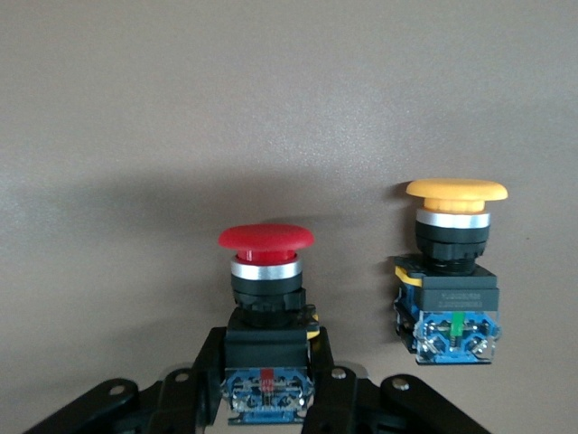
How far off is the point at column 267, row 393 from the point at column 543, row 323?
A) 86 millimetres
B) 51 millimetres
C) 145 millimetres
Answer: C
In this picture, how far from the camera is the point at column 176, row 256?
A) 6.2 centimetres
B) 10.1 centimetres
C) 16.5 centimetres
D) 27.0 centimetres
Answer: C
